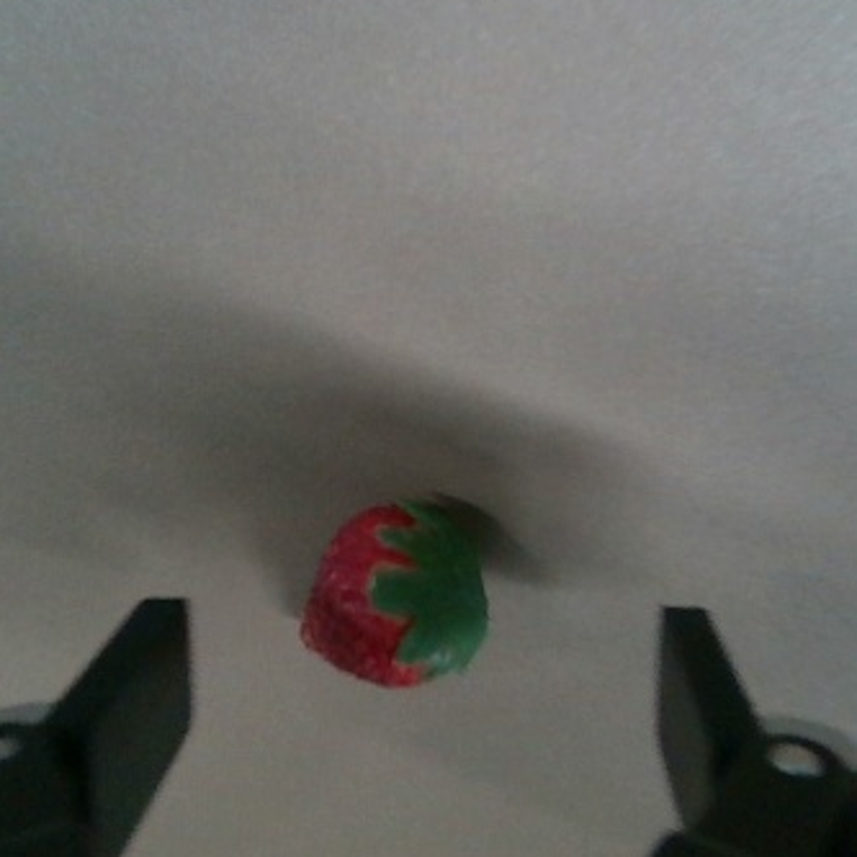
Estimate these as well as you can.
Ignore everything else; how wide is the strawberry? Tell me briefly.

It's about 3.0cm across.

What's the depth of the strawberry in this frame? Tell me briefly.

16.4cm.

